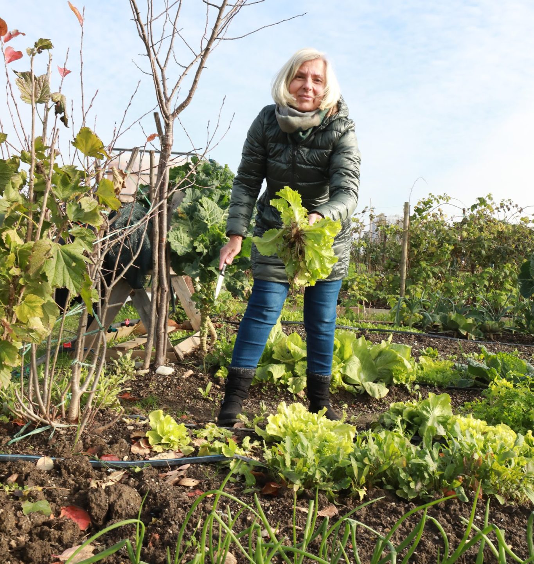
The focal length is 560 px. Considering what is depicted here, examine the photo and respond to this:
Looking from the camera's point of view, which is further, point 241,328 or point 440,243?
point 440,243

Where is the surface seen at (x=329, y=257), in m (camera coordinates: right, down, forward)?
(0.29, -0.12, 2.61)

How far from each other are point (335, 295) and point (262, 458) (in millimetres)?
1022

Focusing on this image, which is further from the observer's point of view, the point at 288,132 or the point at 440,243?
the point at 440,243

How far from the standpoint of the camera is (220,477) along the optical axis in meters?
2.39

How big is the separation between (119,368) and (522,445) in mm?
2395

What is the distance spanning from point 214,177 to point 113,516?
3361 millimetres

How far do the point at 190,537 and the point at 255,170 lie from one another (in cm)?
202

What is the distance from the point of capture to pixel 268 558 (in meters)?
1.38

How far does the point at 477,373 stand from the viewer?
425cm

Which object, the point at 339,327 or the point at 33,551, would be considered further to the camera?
the point at 339,327

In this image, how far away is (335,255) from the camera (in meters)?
2.92

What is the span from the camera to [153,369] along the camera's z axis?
4.04m

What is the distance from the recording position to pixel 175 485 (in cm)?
227

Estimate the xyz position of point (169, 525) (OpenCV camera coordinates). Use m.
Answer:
(-0.34, 0.84, 1.94)

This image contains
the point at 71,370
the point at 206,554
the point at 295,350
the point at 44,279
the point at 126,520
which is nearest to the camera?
the point at 126,520

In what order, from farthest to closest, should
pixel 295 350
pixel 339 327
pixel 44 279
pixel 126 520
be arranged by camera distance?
pixel 339 327 > pixel 295 350 > pixel 44 279 > pixel 126 520

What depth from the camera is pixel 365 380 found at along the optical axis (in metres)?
3.97

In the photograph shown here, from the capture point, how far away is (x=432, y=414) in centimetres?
276

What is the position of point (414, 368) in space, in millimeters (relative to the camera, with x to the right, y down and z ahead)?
(1118, 657, 4242)

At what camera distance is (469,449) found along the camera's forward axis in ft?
7.43

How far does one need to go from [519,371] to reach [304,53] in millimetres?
2664

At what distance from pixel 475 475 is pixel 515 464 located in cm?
16
